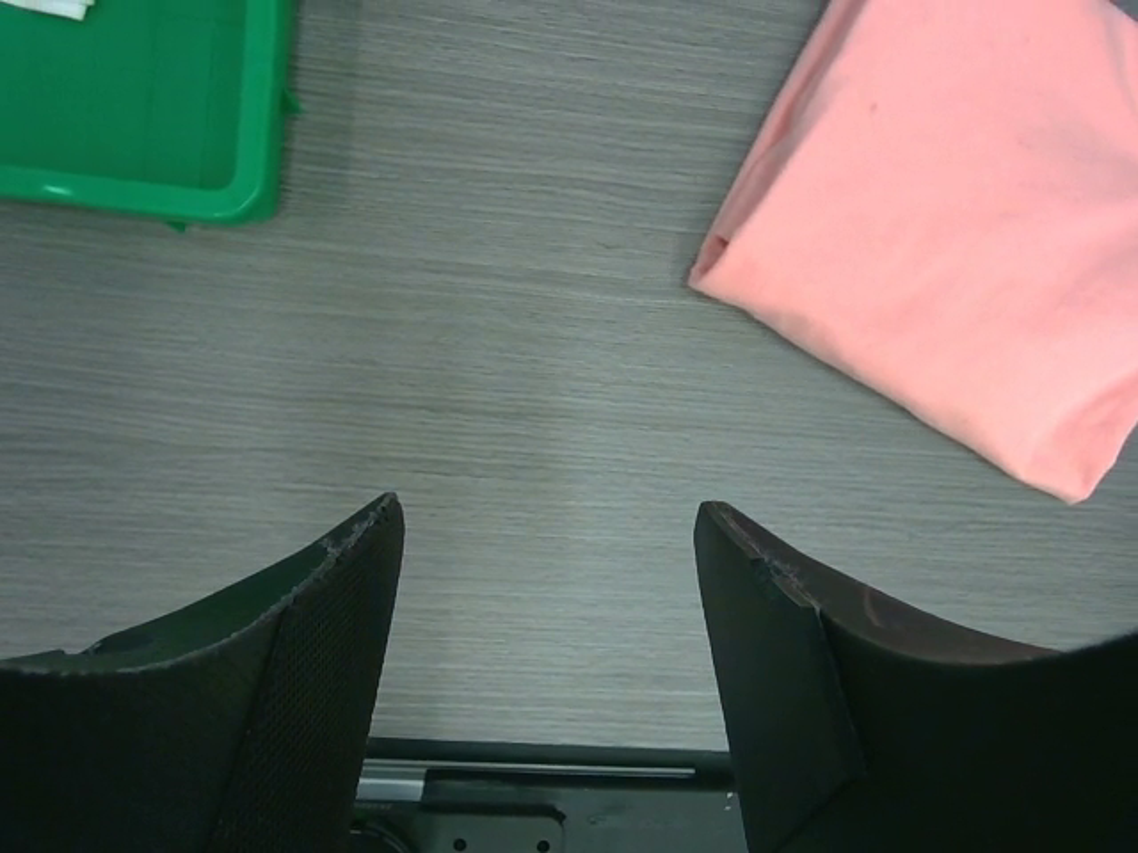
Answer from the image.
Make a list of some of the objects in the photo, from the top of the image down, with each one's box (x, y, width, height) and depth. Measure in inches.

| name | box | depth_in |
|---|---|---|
| pink cloth | [692, 0, 446, 501] | 13.1 |
| green plastic tray | [0, 0, 293, 224] | 12.4 |

